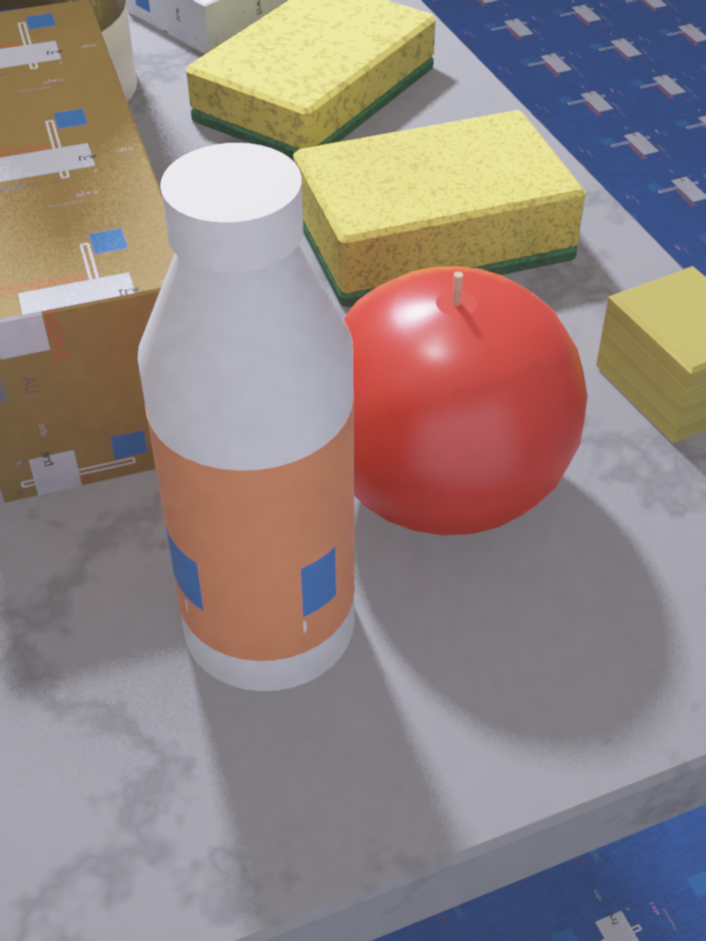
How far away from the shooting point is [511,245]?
1.597 ft

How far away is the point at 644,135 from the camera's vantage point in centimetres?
230.6

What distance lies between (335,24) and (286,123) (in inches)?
2.93

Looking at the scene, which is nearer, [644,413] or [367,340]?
[367,340]

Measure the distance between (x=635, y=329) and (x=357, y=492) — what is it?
119mm

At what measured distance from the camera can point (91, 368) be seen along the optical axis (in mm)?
385

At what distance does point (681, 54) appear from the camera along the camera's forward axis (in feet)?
8.247

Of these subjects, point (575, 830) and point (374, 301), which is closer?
point (575, 830)

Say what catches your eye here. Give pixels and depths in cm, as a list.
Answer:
- bottle [251, 424]: 28.5 cm
- block [660, 350]: 41.8 cm

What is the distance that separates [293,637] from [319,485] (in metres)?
0.057

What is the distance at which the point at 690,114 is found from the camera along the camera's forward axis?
2356 mm

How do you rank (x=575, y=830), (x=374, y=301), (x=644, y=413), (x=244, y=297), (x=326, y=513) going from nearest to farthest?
(x=244, y=297) → (x=326, y=513) → (x=575, y=830) → (x=374, y=301) → (x=644, y=413)

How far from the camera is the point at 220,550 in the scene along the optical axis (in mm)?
319

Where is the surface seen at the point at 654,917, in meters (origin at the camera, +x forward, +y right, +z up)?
(1.280, 0.307, -0.456)

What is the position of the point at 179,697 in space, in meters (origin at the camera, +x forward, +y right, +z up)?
(0.361, -0.050, -0.065)

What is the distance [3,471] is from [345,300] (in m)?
0.149

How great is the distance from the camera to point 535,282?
1.621 ft

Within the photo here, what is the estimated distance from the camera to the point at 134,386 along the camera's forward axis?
1.296 feet
